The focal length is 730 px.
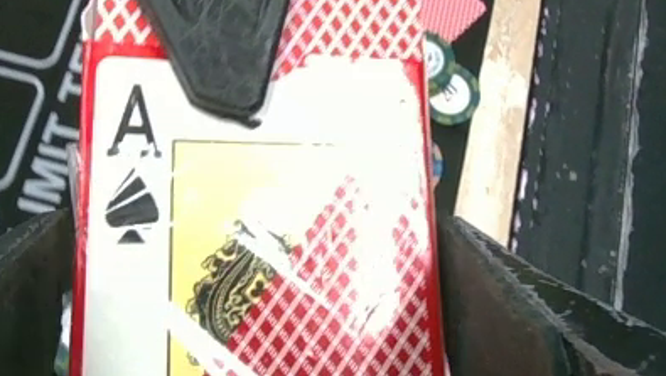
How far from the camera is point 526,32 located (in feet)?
1.514

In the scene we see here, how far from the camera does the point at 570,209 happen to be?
436 mm

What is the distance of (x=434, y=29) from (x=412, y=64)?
0.330 meters

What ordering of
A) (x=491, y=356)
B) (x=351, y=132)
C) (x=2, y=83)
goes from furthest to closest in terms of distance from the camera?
(x=2, y=83) > (x=351, y=132) > (x=491, y=356)

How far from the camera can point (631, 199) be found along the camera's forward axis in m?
0.439

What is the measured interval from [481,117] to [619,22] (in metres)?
0.113

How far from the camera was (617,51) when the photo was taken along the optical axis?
0.461 meters

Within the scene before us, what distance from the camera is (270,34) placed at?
0.128 meters

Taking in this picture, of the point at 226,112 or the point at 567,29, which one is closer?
the point at 226,112

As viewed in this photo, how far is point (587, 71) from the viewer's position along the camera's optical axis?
457 millimetres

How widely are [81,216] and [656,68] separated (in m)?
0.423

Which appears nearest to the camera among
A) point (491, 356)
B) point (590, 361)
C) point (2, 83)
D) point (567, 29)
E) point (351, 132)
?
point (590, 361)

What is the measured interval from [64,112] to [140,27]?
12.54 inches

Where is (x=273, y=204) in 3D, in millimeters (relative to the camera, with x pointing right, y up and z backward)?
(-10, -3, -127)

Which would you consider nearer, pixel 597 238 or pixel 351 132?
pixel 351 132

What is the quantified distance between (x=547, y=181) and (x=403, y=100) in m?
0.324

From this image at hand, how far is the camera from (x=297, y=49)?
134 mm

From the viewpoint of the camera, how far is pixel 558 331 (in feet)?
0.302

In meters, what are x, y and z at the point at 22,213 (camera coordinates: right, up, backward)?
(-0.178, -0.014, -0.407)

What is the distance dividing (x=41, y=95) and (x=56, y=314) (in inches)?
12.68

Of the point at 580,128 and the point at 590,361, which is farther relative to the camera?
the point at 580,128

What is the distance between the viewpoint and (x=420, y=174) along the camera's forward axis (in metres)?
0.134

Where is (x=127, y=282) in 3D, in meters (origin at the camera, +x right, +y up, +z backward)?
(-0.035, -0.016, -0.121)
